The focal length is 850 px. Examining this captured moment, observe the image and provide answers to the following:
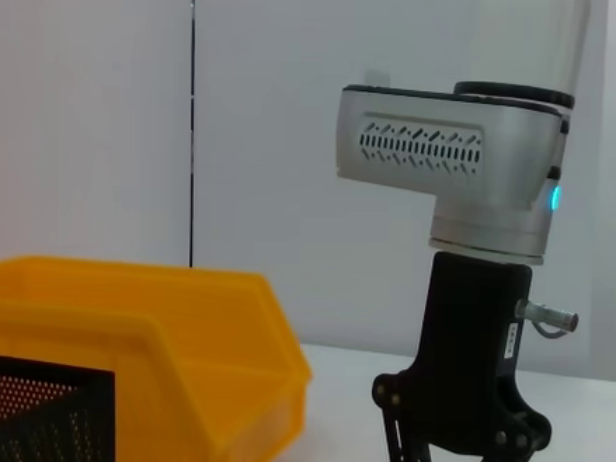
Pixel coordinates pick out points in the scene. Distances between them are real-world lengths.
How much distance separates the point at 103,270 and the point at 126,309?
31 millimetres

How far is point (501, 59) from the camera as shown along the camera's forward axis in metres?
0.397

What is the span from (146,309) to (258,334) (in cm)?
7.9

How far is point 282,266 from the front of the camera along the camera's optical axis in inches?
34.16

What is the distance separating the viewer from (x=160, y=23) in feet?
2.679

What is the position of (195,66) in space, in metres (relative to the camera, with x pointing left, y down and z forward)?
(0.115, -0.168, 0.872)

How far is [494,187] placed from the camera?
0.367m

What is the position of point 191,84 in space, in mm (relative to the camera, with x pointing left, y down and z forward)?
(120, -150, 876)

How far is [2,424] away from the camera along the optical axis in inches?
11.51

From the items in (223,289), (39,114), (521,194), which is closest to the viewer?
(521,194)

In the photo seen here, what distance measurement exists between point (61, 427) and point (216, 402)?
0.220 metres

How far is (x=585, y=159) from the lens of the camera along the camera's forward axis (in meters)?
0.772

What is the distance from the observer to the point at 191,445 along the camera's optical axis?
1.346 feet

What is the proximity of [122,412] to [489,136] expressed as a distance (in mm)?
222

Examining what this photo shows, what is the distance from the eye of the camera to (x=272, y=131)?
855mm

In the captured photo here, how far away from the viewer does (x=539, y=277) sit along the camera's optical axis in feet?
2.602

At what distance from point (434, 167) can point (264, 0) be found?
0.516 m

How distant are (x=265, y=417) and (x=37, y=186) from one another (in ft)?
1.018

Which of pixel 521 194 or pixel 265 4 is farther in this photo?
pixel 265 4

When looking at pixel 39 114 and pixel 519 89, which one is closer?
pixel 519 89

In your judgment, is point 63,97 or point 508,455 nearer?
point 508,455

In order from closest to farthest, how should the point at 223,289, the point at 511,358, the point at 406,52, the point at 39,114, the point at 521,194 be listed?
the point at 521,194, the point at 511,358, the point at 223,289, the point at 39,114, the point at 406,52

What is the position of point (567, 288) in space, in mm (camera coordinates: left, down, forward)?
(-236, 52, 787)
